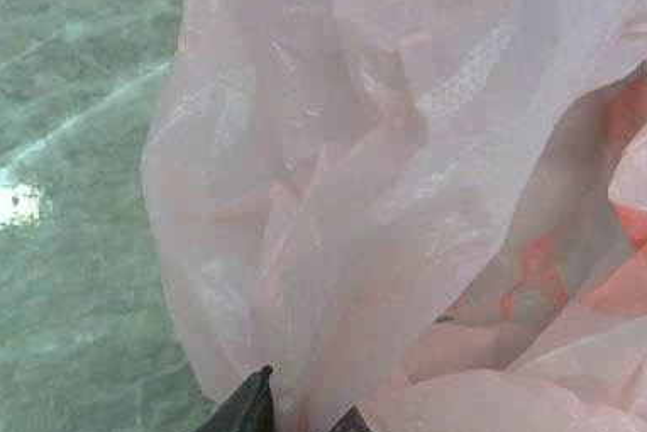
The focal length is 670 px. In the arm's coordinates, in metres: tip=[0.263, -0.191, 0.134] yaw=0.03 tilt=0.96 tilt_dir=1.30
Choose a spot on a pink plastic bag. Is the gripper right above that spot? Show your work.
Pink plastic bag: pixel (588, 221)
Spot straight below the gripper: (190, 359)
Error right in the image ≈ 0.157 m
Error up in the image ≈ 0.058 m
Image right, in the arm's axes = (cos(yaw), sin(yaw)) = (cos(0.03), sin(0.03)) = (1.000, 0.030)
Image up, in the arm's axes = (-sin(yaw), cos(yaw)) = (-0.030, 1.000)
Move = error right × image right + error up × image up = 0.157 × (1.000, 0.030) + 0.058 × (-0.030, 1.000) = (0.155, 0.063) m
Goal = tip + move = (0.263, -0.191) + (0.155, 0.063) = (0.418, -0.128) m
Distance to move = √(0.155² + 0.063²) = 0.167 m
Lined up (within 0.02 m)? 0.167 ≥ 0.02, so no
